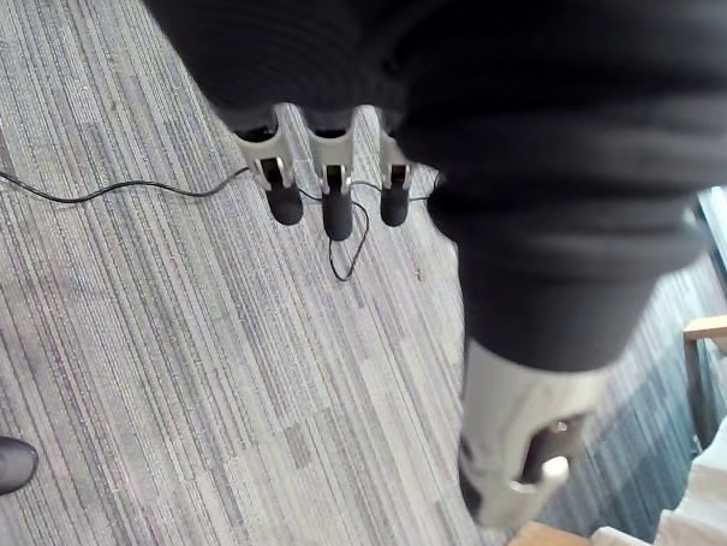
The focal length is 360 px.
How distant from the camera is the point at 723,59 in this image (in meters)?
0.045

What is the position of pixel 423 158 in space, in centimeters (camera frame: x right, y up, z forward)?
(1.1, 2.1, 6.8)

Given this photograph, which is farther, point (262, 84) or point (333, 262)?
point (333, 262)

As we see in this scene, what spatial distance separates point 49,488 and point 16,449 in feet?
0.234

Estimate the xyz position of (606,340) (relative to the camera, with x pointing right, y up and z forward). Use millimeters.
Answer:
(42, -12, 61)

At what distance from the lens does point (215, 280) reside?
626 mm

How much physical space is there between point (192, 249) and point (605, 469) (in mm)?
1175

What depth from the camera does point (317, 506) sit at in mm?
637

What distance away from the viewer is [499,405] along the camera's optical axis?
76mm

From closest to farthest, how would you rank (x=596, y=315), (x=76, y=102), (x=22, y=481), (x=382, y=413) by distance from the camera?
(x=596, y=315), (x=22, y=481), (x=76, y=102), (x=382, y=413)

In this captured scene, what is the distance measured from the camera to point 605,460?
3.250 feet

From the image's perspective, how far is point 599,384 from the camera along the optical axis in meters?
0.066

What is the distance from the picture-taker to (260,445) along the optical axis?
24.02 inches

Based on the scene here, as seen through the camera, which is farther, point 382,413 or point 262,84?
point 382,413

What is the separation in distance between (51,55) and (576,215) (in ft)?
2.568

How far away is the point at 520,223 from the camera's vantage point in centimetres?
5.9

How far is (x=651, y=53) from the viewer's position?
0.147 feet

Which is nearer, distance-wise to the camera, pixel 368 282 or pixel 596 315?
pixel 596 315

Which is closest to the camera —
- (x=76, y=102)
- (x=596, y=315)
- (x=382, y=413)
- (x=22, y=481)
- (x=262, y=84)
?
(x=596, y=315)

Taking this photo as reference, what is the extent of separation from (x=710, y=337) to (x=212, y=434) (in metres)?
1.742

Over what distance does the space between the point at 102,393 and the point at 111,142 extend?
37.6 centimetres

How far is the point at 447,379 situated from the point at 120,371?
641mm

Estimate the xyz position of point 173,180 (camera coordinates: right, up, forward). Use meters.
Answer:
(-0.313, 0.151, 0.622)
